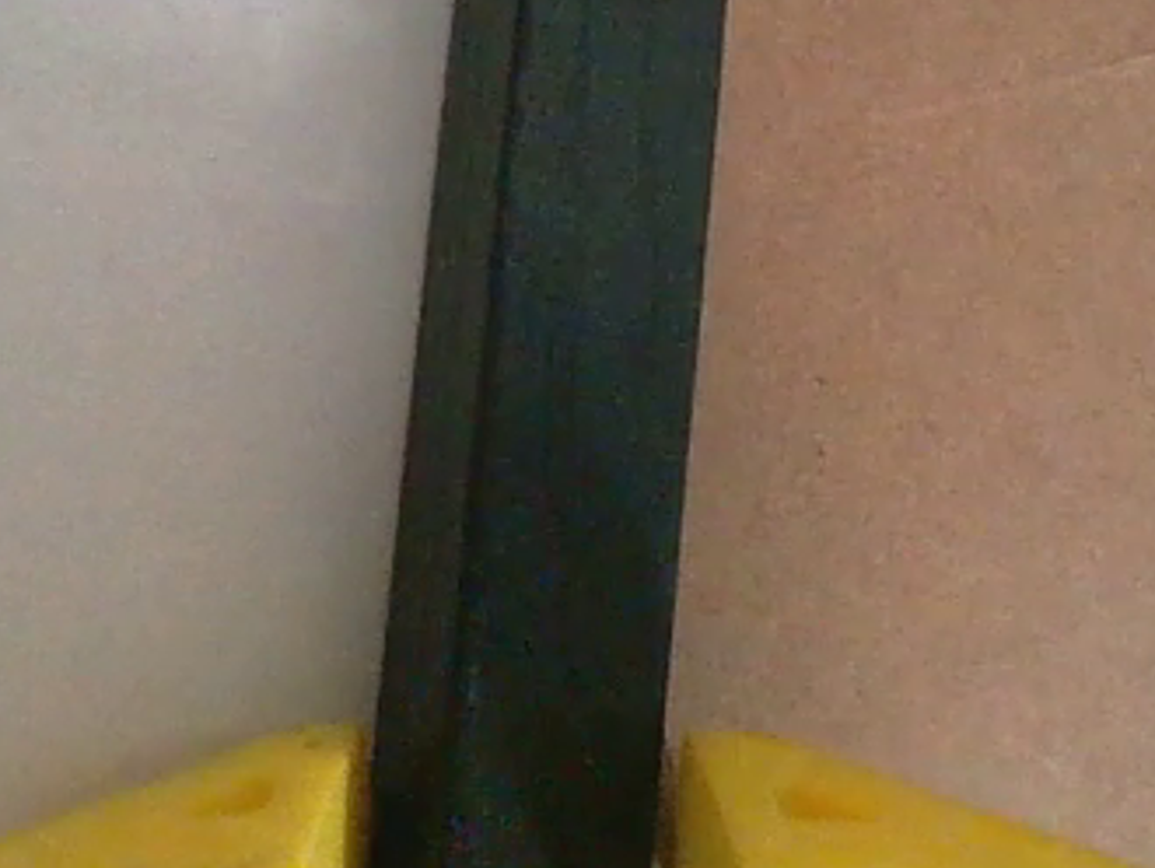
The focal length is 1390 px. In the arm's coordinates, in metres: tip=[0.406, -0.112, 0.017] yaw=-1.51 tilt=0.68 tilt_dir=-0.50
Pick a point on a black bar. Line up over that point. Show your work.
Black bar: pixel (565, 316)
Spot straight below the gripper: (525, 795)
Offset right in the picture ≈ 0.001 m
Offset up in the picture ≈ 0.032 m
Picture right, in the arm's axes = (cos(yaw), sin(yaw)) = (cos(-1.51), sin(-1.51)) = (0.061, -0.998)
Picture up, in the arm's axes = (-sin(yaw), cos(yaw)) = (0.998, 0.061)
Move = offset right × picture right + offset up × picture up = 0.001 × (0.061, -0.998) + 0.032 × (0.998, 0.061) = (0.032, 0.001) m
Goal = tip + move = (0.406, -0.112) + (0.032, 0.001) = (0.438, -0.111) m
Length of the move = √(0.032² + 0.001²) = 0.032 m
Lined up to begin with (within 0.02 m)? 0.032 ≥ 0.02, so no
